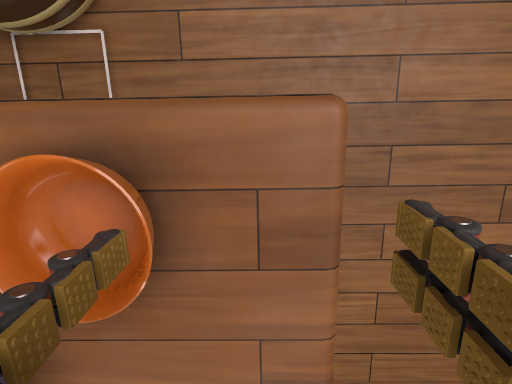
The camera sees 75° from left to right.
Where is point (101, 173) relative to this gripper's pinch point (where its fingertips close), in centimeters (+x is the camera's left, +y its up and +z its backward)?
(8.3, 3.6, -0.9)

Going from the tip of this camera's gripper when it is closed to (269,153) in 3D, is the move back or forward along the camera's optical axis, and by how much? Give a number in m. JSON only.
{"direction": "forward", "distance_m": 0.047}

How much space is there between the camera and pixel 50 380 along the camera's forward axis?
270 millimetres

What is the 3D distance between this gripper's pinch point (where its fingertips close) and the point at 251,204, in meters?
0.059

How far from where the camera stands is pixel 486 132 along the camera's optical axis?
1008 millimetres

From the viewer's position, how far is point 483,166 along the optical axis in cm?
103.7

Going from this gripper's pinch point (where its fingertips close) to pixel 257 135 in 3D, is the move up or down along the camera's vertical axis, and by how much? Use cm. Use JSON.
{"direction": "up", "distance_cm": 6.2}

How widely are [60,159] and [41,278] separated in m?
0.093

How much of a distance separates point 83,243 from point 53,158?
7.5 cm

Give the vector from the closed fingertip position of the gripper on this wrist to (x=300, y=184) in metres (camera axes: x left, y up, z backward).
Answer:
(-0.028, 0.031, -0.052)

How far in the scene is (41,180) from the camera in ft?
0.681

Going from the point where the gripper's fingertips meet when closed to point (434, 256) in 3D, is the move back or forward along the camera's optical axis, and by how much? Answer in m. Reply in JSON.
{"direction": "back", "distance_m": 0.040}

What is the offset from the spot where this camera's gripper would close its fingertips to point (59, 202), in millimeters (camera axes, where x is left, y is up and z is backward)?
(131, 19, -52)

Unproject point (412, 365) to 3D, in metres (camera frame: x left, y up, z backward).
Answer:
(-0.591, -0.655, -1.257)

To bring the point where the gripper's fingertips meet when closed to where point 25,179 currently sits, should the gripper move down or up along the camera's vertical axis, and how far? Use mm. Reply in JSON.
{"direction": "up", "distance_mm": 33}

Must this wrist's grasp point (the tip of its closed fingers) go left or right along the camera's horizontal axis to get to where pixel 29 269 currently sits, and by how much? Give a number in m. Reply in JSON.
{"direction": "left", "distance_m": 0.148}

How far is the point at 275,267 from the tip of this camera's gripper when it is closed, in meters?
0.076

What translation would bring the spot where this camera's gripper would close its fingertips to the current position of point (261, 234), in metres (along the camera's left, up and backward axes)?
(-0.002, -0.003, -0.063)

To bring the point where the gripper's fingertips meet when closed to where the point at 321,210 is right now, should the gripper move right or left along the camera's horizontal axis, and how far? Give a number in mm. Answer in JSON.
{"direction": "right", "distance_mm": 42}

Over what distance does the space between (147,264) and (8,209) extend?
0.096 m
